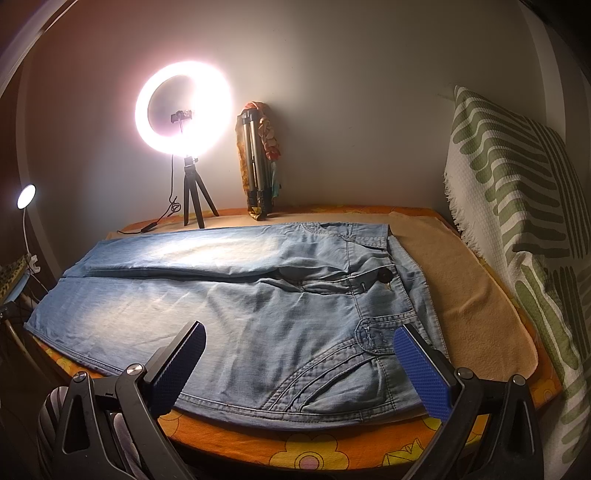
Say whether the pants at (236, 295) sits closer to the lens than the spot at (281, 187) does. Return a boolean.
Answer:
true
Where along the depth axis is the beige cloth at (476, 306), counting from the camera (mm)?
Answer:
247 millimetres
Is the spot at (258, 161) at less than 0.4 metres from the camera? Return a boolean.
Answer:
false
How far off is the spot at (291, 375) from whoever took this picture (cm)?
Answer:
21.6 centimetres
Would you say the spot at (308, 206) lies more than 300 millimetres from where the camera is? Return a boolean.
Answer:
true
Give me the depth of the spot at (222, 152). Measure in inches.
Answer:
25.4 inches
